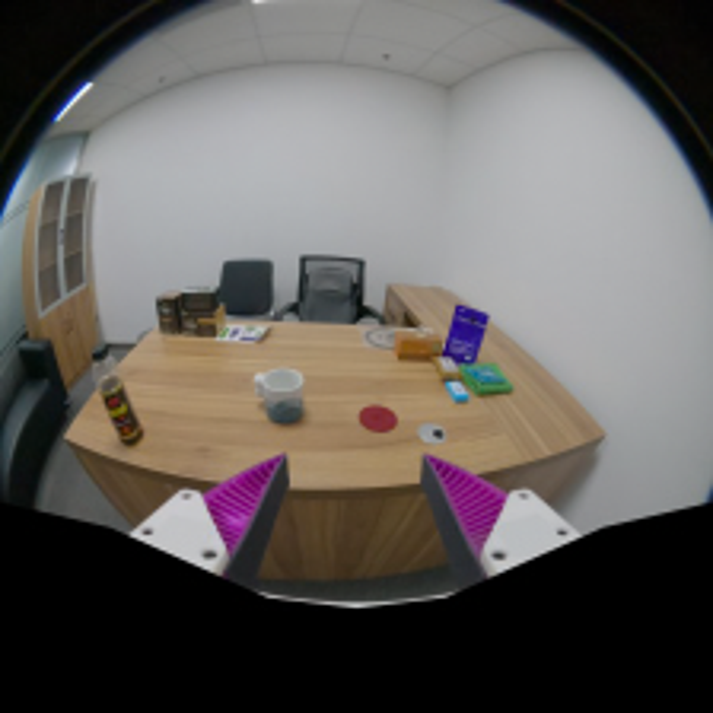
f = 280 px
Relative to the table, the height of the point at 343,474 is 0 mm.
